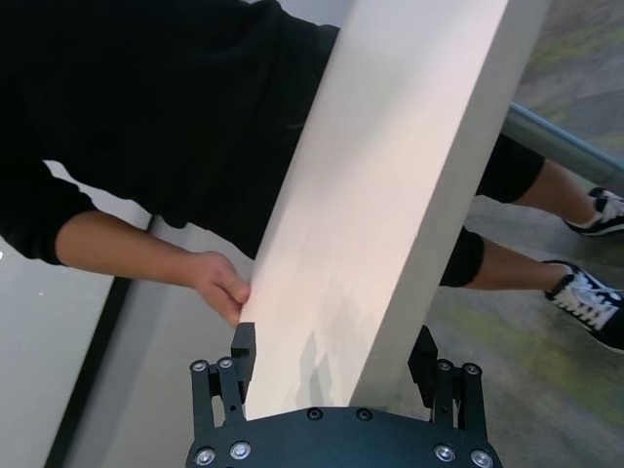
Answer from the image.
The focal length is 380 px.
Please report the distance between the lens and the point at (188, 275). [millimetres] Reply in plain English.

The scene depth at the point at (188, 275) is 501 mm.

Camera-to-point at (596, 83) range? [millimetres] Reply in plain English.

The camera is separated from the point at (596, 83) by 1050 mm.

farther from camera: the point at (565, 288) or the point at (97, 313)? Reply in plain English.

Between the point at (565, 288) and the point at (97, 313), the one lying at greater depth is the point at (97, 313).

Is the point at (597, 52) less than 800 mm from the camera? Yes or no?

no

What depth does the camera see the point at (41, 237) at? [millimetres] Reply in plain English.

Seen from the camera, the point at (41, 237) lies at a depth of 525 mm.

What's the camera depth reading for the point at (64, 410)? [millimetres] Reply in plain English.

Looking through the camera, the point at (64, 410) is about 1260 mm away.

